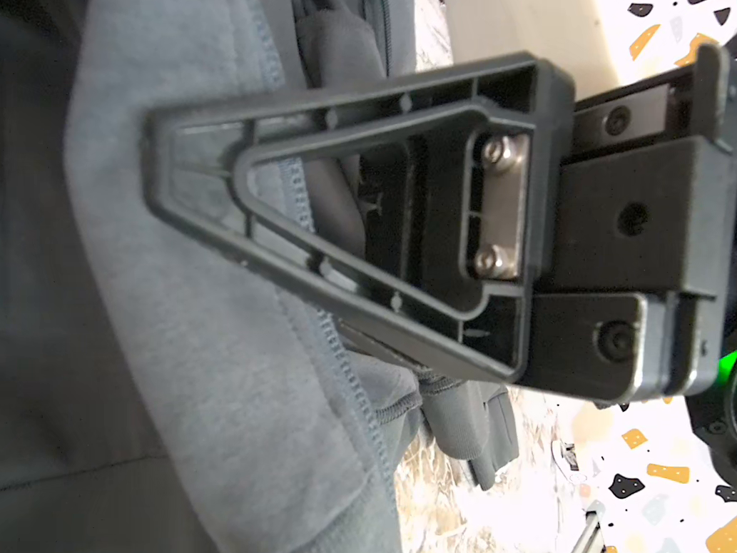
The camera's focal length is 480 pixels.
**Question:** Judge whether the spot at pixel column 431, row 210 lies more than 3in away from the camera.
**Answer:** Yep.

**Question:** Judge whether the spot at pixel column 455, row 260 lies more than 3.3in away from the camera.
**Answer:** Yep.

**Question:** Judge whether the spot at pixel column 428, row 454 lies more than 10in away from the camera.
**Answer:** Yep.

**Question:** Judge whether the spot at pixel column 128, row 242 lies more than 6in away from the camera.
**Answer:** Nope.

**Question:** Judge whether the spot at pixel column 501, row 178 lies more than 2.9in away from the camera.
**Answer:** Yep.

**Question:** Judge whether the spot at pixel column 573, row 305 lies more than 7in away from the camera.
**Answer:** Nope.

